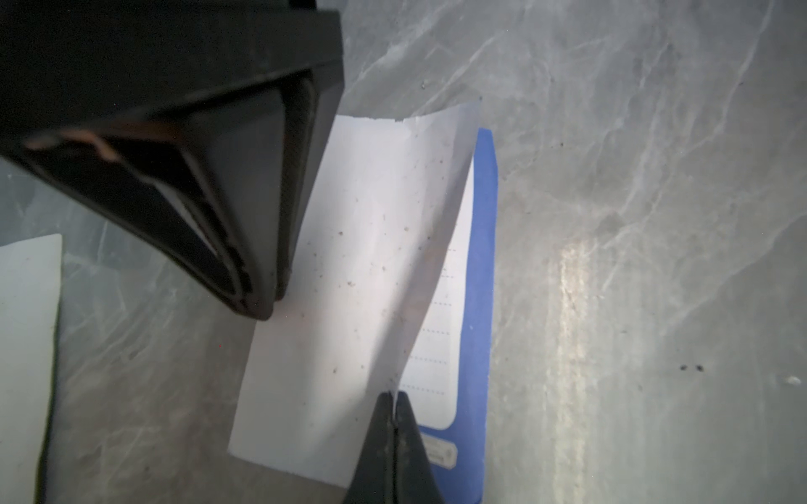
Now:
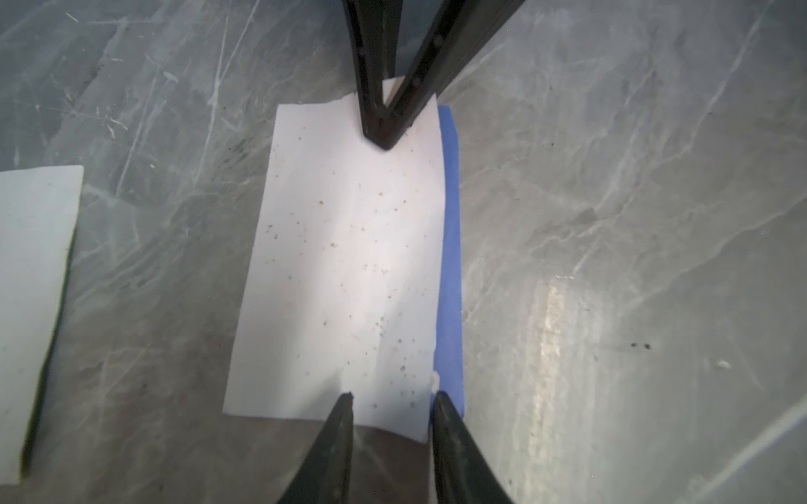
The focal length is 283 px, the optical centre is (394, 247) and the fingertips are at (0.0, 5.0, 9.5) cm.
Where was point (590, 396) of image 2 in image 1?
[639, 433]
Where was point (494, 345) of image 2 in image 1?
[521, 384]
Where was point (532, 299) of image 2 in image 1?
[559, 327]
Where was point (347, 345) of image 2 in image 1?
[356, 398]
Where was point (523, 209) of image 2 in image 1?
[536, 223]
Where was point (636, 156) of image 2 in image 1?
[660, 146]
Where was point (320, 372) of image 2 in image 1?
[326, 425]
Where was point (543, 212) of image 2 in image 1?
[560, 224]
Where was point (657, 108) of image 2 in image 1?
[678, 87]
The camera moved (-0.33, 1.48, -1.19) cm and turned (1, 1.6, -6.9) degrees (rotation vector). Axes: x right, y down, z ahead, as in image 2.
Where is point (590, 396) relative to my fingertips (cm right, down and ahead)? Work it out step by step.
Match in image 1: (639, 433)
Lens distortion: small
With the camera's turn undone = (639, 433) rotated by (-1, -1.6, 6.9) degrees = (605, 463)
Shift in y = 463 - 396 = 67 px
Pixels from centre = 463 - 247 = 216 px
Depth = (focal length · move down - pixels from centre · move ahead) / shift = (283 · 1.48 - 216 · (-1.19)) / 67 = (418.84 - (-257.04)) / 67 = 675.88 / 67 = 10.1 cm
Right of the camera ≈ 7.0 cm
Down from the camera ≈ 5.0 cm
Offset = (right, down, depth) - fingertips = (7.0, 5.0, 10.1) - (0.0, 5.0, 9.5) = (7.0, 0.0, 0.6) cm
Between the fingers? no
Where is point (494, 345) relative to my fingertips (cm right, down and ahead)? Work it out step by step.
Match in image 1: (521, 384)
Lens distortion: small
With the camera's turn undone = (521, 384) rotated by (-1, -1.6, 6.9) degrees = (495, 402)
Shift in y = 402 - 345 = 57 px
Pixels from centre = 402 - 247 = 155 px
Depth = (focal length · move down - pixels from centre · move ahead) / shift = (283 · 1.48 - 155 · (-1.19)) / 57 = (418.84 - (-184.45)) / 57 = 603.29 / 57 = 10.6 cm
Right of the camera ≈ 3.7 cm
Down from the camera ≈ 3.4 cm
Offset = (right, down, depth) - fingertips = (3.7, 3.4, 10.6) - (0.0, 5.0, 9.5) = (3.7, -1.6, 1.1) cm
Between the fingers? no
